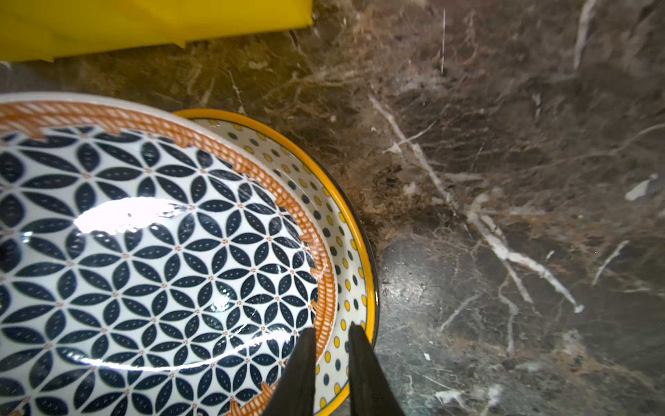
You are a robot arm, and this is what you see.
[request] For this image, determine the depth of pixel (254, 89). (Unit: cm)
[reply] ~17.3 centimeters.
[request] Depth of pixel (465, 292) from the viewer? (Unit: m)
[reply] ~0.153 meters.
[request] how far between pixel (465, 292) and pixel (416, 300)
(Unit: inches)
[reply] ~1.2 inches.
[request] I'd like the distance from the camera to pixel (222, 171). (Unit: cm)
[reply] ~11.9 centimeters.
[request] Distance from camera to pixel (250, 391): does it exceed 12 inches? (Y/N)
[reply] N.
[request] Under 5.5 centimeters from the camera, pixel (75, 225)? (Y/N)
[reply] N.
